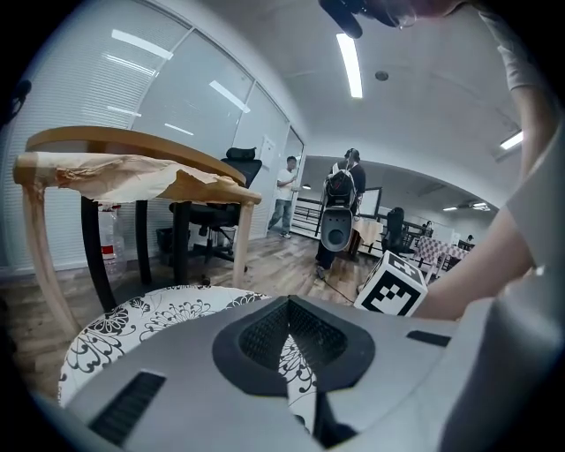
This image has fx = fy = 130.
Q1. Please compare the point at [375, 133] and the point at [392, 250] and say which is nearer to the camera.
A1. The point at [392, 250]

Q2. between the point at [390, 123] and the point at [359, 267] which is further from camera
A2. The point at [390, 123]

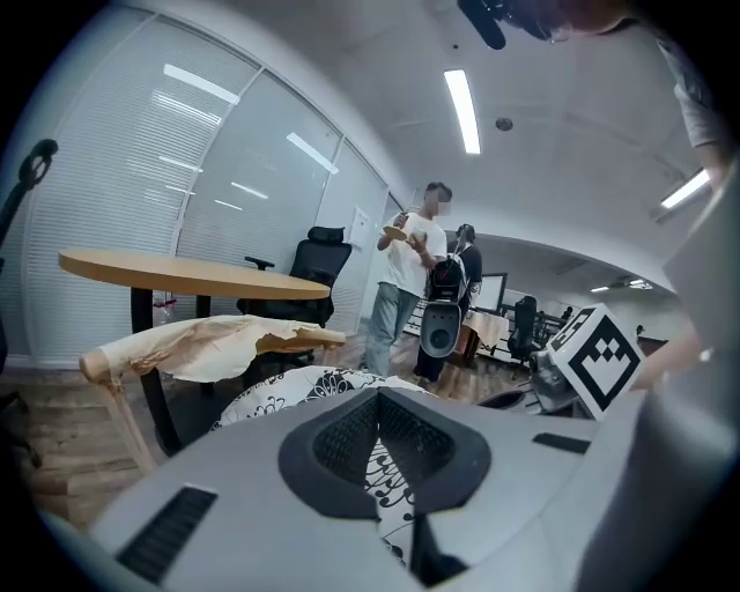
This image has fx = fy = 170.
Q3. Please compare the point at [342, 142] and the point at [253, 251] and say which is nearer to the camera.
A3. The point at [253, 251]

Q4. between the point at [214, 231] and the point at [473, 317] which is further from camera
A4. The point at [473, 317]

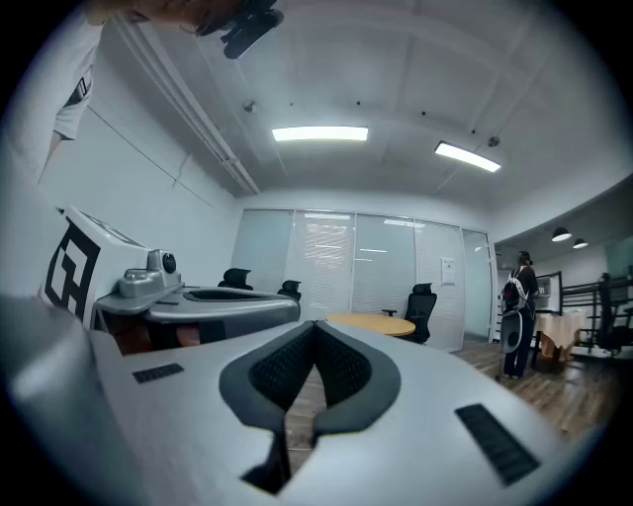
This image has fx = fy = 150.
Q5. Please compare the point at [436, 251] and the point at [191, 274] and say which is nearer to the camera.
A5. The point at [191, 274]

